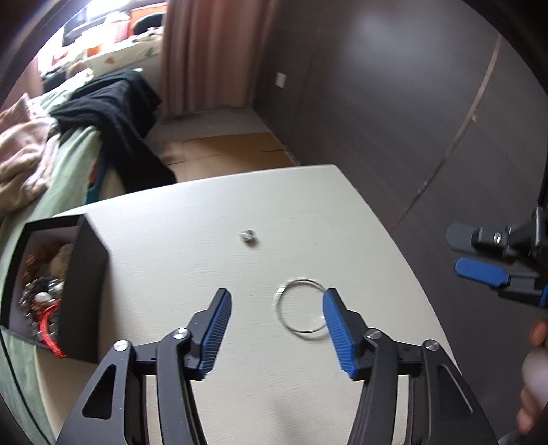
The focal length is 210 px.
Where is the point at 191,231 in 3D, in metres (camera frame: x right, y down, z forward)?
(-0.084, -0.007, 0.201)

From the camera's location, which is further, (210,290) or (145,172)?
(145,172)

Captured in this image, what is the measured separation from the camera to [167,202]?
21.7 centimetres

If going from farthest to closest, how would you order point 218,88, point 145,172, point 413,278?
point 218,88 > point 145,172 > point 413,278

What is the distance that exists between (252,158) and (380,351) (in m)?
1.092

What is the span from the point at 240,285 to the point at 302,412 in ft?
0.397

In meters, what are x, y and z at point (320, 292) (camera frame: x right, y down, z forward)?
(0.041, 0.050, 0.187)

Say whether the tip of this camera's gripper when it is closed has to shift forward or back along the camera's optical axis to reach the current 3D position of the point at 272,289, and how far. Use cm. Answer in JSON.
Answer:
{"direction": "forward", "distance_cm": 5.1}

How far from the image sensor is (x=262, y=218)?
0.743ft

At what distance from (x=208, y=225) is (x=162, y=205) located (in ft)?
0.212

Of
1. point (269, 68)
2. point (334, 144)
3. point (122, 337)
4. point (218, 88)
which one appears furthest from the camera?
point (218, 88)

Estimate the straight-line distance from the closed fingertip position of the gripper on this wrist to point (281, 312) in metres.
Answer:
0.049

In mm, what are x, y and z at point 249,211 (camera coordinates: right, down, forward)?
(-29, -29, 229)

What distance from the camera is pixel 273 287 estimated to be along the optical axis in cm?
18.3

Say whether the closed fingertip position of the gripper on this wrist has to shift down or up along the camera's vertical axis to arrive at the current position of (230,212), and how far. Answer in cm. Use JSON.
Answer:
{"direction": "up", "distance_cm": 6.3}

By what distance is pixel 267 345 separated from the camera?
0.152 metres

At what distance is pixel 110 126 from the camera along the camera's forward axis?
1.281 feet

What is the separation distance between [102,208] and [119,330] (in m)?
0.153

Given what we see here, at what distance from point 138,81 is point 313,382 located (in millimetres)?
1200

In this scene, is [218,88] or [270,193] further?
[218,88]

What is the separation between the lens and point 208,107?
1.260 meters

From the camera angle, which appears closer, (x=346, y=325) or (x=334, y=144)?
(x=346, y=325)

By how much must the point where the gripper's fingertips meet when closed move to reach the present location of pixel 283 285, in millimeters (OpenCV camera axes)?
(7, 8, 55)

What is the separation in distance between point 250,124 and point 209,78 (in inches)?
18.01

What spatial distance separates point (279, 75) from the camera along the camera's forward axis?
38.45 inches

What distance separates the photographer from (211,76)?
1.061m

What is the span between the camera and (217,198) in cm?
23.2
